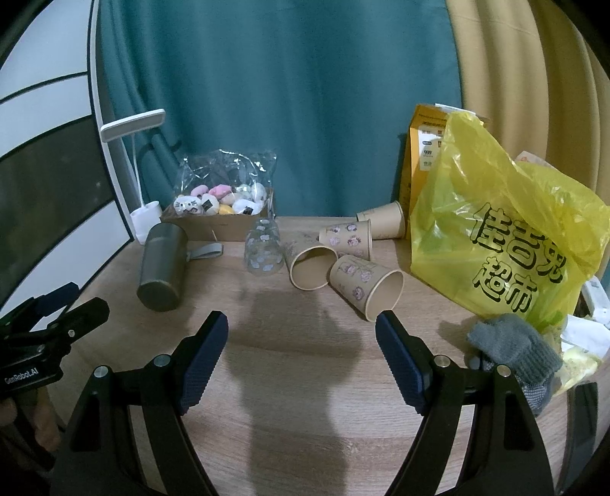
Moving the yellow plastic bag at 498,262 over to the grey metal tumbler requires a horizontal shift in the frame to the left.
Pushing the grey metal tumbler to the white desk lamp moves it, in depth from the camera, farther
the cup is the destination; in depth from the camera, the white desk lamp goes closer
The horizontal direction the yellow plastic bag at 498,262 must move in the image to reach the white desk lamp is left.
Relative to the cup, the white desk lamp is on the left in the image.
